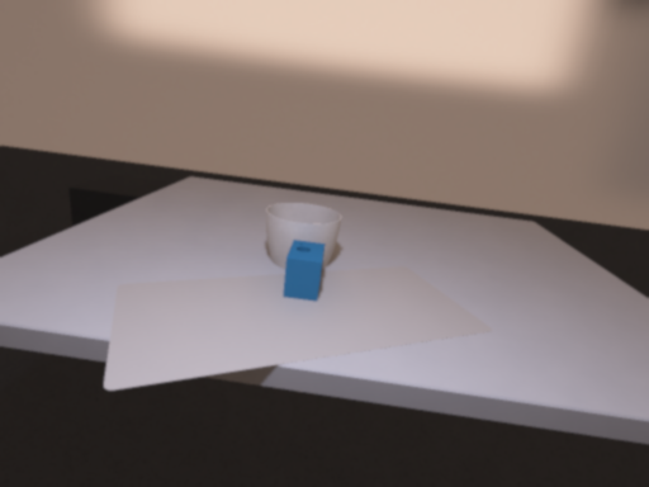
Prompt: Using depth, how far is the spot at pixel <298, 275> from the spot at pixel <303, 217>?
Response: Approx. 19.0 centimetres

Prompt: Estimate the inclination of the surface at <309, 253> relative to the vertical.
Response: Approx. 85°

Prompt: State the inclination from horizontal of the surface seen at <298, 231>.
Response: Approx. 87°

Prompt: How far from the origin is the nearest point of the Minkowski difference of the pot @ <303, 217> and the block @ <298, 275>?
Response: Approx. 0.6 centimetres

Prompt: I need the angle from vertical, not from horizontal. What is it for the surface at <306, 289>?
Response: Approx. 0°

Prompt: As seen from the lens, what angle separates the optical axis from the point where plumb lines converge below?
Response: Approx. 70°

